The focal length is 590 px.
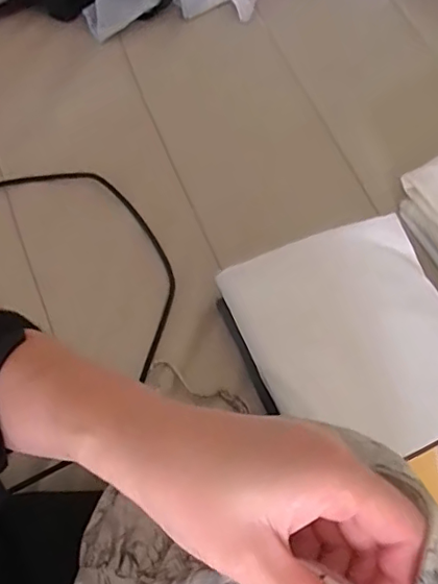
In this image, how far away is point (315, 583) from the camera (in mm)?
201

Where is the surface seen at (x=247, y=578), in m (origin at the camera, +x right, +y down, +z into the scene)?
(0.010, 0.100, 0.198)

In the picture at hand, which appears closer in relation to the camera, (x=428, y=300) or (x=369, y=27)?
(x=428, y=300)

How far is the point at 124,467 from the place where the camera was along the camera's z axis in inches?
8.47

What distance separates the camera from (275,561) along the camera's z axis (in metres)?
0.199

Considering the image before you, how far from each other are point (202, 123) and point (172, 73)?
2.51 inches

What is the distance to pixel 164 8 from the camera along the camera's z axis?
67.7cm

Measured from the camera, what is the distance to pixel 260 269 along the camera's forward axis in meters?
0.476

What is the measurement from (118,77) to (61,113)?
73mm

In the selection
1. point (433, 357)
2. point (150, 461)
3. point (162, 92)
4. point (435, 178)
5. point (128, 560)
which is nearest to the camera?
point (150, 461)

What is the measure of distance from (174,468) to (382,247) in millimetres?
327

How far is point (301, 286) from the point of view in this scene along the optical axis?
46.8cm

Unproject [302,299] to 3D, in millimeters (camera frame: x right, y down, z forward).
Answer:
(65, 7, 465)

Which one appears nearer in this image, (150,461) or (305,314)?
(150,461)

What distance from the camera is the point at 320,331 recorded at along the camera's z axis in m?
0.459

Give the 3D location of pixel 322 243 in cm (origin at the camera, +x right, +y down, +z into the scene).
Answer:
(8.2, -3.7, 48.0)

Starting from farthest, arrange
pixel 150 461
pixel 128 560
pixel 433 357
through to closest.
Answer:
pixel 433 357 → pixel 128 560 → pixel 150 461

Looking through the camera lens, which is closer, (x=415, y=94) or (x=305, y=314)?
(x=305, y=314)

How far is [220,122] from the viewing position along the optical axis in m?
0.671

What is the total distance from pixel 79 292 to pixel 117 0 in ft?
1.040

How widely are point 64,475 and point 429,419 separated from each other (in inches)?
11.09

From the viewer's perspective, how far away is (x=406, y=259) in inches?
19.06

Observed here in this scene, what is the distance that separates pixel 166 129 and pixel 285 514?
519mm
